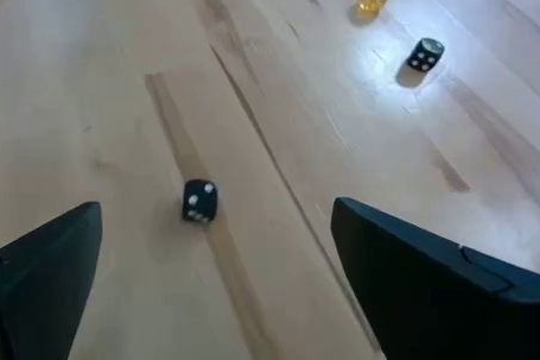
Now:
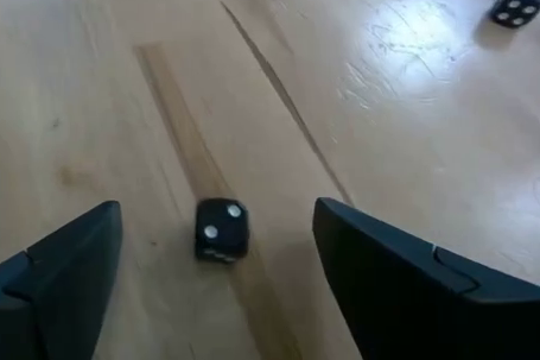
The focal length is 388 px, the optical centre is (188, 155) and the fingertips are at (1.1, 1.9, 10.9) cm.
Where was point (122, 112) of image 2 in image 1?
[135, 121]
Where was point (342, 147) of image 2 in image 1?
[289, 152]
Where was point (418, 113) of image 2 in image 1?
[347, 132]
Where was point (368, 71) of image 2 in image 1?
[313, 101]
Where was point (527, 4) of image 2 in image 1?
[430, 55]
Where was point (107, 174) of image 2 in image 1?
[125, 163]
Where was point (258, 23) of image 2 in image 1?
[235, 60]
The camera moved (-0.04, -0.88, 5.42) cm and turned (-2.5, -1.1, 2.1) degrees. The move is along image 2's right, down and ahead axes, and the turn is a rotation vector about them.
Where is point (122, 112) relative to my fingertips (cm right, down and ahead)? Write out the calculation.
Same point in image 1: (135, 121)
Lens distortion: small
Without the rotation = (135, 121) rotated by (2.5, 1.1, -2.1) degrees = (141, 106)
Shift in x = 141 - 122 = 19 px
Pixels from centre = 141 - 188 = -47 px
Depth = (focal length * move right - pixels from centre * move ahead) / shift = (388 * (-0.04) - (-47) * 5.42) / 19 = (-15.52 - (-254.74)) / 19 = 239.22 / 19 = 12.6 cm
Right of the camera = (x - centre x) * depth / focal length = (122 - 188) * 12.6 / 388 = -2.1 cm
Down from the camera = (y - centre y) * depth / focal length = (112 - 155) * 12.6 / 388 = -1.4 cm
Offset = (right, down, depth) - fingertips = (-2.1, -1.4, 12.6) - (1.1, 1.9, 10.9) = (-3.2, -3.3, 1.7) cm
Is that point where the fingertips would close? no
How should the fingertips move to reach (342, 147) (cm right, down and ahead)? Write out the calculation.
Same point in image 1: (289, 152)
Lens distortion: small
Without the rotation = (289, 152) rotated by (2.5, 1.1, -2.1) degrees = (297, 131)
Shift in x = 297 - 342 = -45 px
Pixels from centre = 297 - 188 = 109 px
Depth = (focal length * move right - pixels from centre * move ahead) / shift = (388 * (-0.04) - 109 * 5.42) / (-45) = (-15.52 - 590.78) / (-45) = -606.3 / (-45) = 13.5 cm
Right of the camera = (x - centre x) * depth / focal length = (342 - 188) * 13.5 / 388 = 5.4 cm
Down from the camera = (y - centre y) * depth / focal length = (147 - 155) * 13.5 / 388 = -0.3 cm
Offset = (right, down, depth) - fingertips = (5.4, -0.3, 13.5) - (1.1, 1.9, 10.9) = (4.3, -2.2, 2.6) cm
Is that point where the fingertips would close? no
